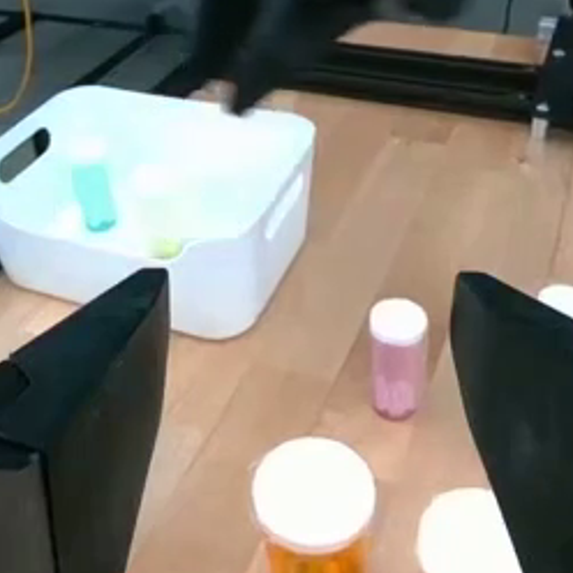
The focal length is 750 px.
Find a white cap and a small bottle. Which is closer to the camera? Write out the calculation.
White cap: pixel (313, 477), depth ≈ 28.5 cm
Small bottle: pixel (400, 320), depth ≈ 35.8 cm
Comparison: 28.5 < 35.8
Closer: white cap
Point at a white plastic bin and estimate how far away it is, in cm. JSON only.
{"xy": [234, 160], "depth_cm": 51.7}
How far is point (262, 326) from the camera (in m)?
0.449
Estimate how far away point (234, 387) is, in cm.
41.3
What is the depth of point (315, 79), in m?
0.692
